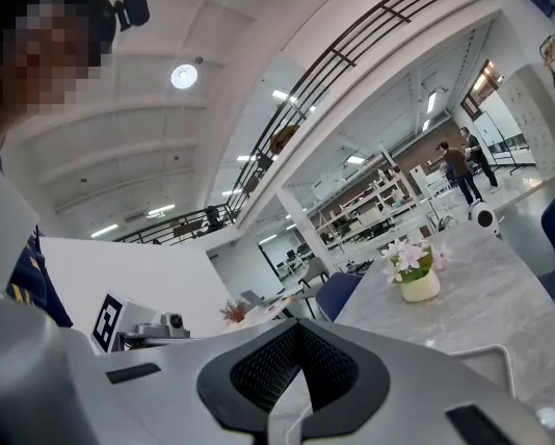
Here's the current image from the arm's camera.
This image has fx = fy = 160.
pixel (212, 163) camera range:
5.29 m
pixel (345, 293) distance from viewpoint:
0.74 m
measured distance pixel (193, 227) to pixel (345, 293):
4.96 m
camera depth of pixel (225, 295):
2.69 m
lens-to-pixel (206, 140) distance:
4.92 m
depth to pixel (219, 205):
5.43 m
